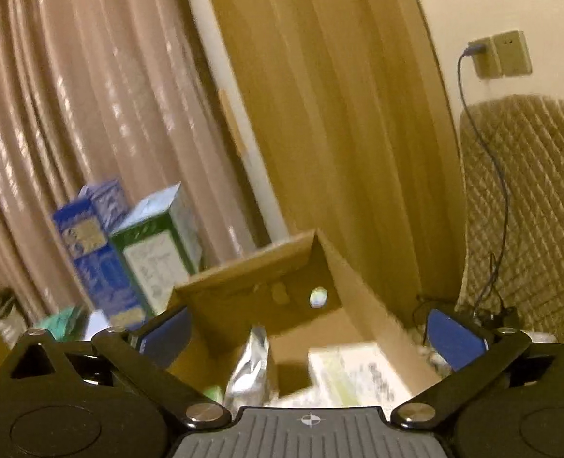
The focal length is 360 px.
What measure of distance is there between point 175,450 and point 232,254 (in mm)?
1578

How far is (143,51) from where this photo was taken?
1.330 m

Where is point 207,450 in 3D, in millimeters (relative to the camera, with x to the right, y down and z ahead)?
(-12, 35, 49)

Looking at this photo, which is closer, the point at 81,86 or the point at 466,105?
the point at 466,105

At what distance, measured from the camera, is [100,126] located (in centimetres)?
140.5

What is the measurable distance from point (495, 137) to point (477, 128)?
0.187ft

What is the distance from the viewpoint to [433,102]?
79.4cm

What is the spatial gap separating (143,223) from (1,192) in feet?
4.375

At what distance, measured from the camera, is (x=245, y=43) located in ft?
2.268

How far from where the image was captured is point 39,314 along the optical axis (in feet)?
4.741

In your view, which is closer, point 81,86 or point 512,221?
point 512,221

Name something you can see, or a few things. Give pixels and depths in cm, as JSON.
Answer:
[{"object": "wooden door", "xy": [325, 81], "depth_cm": 73.9}, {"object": "quilted chair cover", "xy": [538, 216], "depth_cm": 55.1}, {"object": "foil pouch", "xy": [250, 365], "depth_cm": 35.0}, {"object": "wall socket", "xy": [502, 53], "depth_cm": 55.1}]

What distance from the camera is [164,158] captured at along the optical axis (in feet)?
4.827

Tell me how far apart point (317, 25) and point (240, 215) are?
98.4cm

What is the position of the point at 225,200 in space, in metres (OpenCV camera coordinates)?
(-0.243, -0.123, 1.541)

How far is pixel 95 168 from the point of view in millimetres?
1412

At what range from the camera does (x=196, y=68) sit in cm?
138.9

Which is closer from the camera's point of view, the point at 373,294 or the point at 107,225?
the point at 373,294
